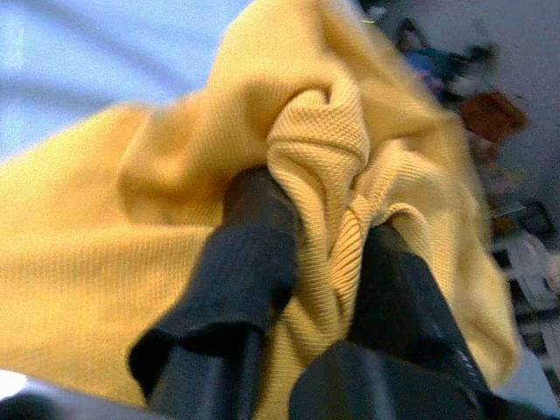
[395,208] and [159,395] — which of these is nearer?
[159,395]

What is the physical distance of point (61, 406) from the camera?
0.051m

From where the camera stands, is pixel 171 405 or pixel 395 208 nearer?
pixel 171 405

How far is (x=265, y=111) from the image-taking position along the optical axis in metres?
0.082

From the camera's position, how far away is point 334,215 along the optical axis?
0.253ft

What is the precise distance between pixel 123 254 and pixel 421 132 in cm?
9.7

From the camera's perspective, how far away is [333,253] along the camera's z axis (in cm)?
7.6

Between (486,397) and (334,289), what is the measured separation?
3.6 centimetres

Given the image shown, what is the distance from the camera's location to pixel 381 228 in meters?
0.087

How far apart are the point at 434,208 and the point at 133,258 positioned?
8.5cm

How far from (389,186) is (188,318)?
59 millimetres

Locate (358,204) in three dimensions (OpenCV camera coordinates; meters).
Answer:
(0.019, 0.000, 0.081)

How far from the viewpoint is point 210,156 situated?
84 mm

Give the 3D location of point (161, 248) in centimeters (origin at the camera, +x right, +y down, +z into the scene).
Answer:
(-2.4, 0.9, 7.4)

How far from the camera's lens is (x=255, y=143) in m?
0.085

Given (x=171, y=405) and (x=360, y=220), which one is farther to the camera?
(x=360, y=220)

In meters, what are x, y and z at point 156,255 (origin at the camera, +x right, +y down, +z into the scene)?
(-0.025, 0.011, 0.073)

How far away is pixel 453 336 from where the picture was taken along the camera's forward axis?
2.43 inches

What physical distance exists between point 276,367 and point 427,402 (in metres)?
0.027

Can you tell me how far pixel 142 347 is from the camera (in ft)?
0.212

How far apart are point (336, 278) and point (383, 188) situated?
3.0 centimetres
